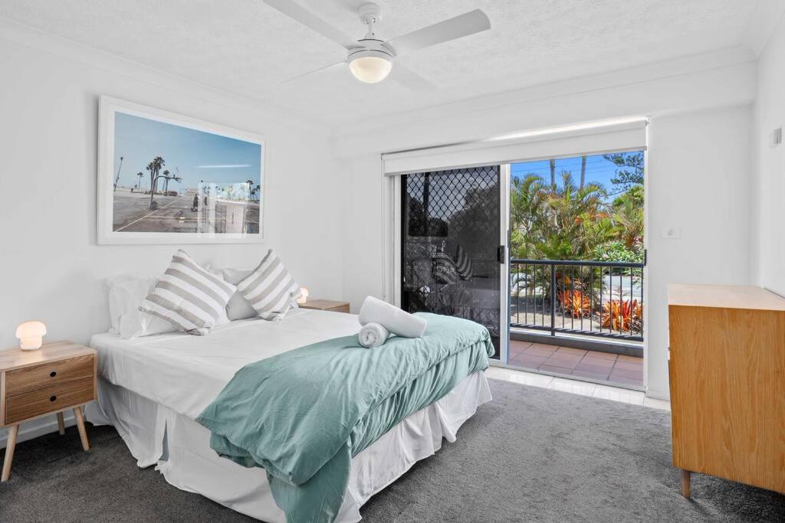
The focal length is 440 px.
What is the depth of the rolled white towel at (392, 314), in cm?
253.9
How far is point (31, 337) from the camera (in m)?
2.557
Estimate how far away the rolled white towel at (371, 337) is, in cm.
241.0
